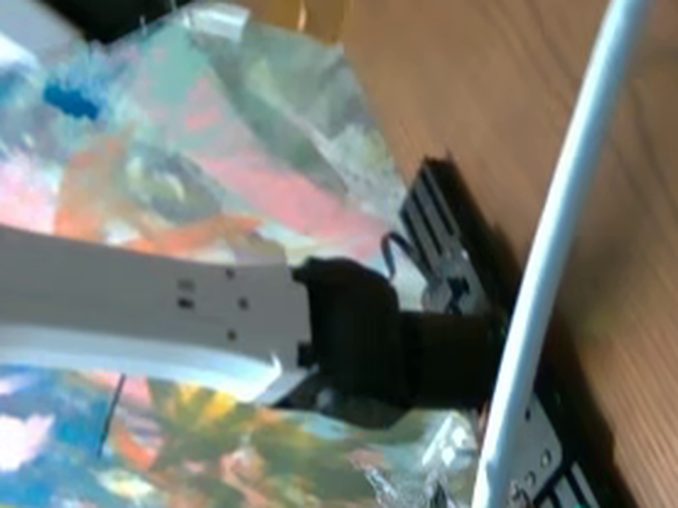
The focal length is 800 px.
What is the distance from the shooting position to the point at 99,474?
1.38 m

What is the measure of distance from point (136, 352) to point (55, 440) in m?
1.03

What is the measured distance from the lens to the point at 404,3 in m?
0.76

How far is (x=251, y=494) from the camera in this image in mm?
1497

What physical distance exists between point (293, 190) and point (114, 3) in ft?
2.99

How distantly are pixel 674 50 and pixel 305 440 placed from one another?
1.14 m

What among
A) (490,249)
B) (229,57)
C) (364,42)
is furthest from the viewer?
(229,57)

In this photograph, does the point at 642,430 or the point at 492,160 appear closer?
the point at 642,430

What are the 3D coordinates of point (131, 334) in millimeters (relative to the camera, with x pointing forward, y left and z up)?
(378, 92, -37)

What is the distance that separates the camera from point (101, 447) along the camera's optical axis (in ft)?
4.41

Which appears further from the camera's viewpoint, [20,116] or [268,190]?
[268,190]

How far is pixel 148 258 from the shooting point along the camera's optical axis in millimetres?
401

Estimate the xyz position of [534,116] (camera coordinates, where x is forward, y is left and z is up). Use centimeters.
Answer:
(53.4, -13.4, 9.4)

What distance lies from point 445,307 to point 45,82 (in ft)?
1.98

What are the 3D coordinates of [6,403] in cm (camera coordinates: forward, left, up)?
(125.0, 48.4, -22.3)

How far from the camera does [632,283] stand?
0.42 meters

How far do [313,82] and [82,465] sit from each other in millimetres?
764

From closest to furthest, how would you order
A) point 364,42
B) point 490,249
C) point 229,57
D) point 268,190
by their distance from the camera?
point 490,249, point 364,42, point 229,57, point 268,190

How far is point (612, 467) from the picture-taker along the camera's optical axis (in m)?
0.42

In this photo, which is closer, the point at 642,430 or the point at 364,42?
the point at 642,430

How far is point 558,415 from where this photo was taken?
44.5 cm

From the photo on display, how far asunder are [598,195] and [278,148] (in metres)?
0.64

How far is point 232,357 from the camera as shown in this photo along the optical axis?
0.40 meters
